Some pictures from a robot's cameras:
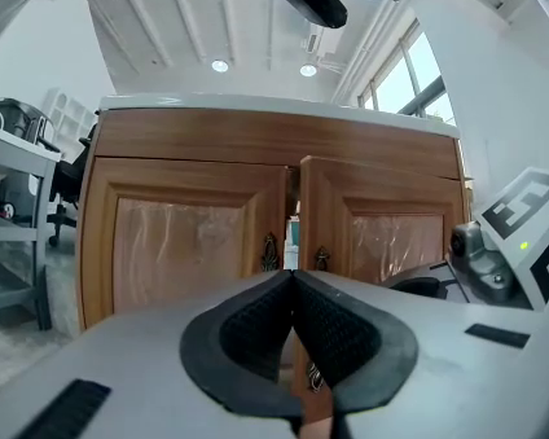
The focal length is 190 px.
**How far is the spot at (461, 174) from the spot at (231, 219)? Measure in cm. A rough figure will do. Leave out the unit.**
38

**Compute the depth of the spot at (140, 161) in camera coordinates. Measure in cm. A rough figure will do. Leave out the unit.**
23

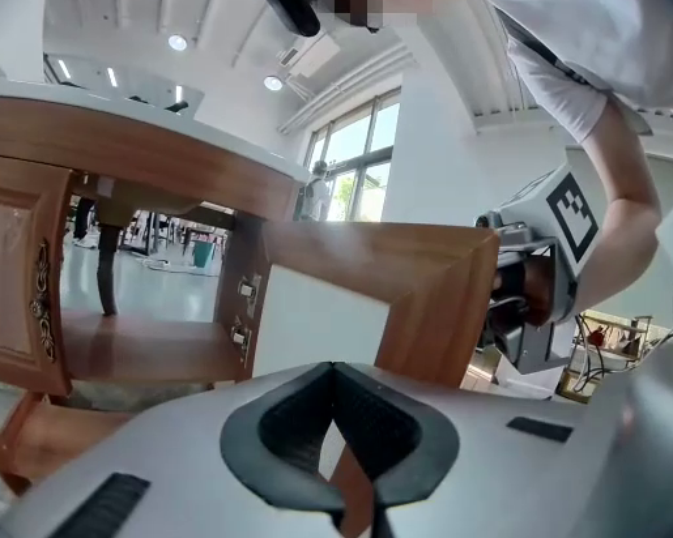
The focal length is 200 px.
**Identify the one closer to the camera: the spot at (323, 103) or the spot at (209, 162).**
spot at (209, 162)

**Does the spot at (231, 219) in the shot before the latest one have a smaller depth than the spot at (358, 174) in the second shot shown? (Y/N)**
Y

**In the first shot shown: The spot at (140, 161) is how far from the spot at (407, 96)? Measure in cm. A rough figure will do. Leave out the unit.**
538

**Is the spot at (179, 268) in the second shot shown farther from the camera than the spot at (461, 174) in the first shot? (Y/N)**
Y

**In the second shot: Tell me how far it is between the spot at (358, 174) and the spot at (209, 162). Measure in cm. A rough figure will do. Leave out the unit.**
452

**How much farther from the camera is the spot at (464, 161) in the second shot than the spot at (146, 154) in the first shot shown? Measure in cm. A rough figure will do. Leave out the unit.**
202

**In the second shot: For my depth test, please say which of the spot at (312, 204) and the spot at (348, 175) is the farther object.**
spot at (348, 175)

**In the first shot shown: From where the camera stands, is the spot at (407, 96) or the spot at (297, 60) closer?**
spot at (407, 96)

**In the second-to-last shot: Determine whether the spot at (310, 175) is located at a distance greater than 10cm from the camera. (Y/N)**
Y

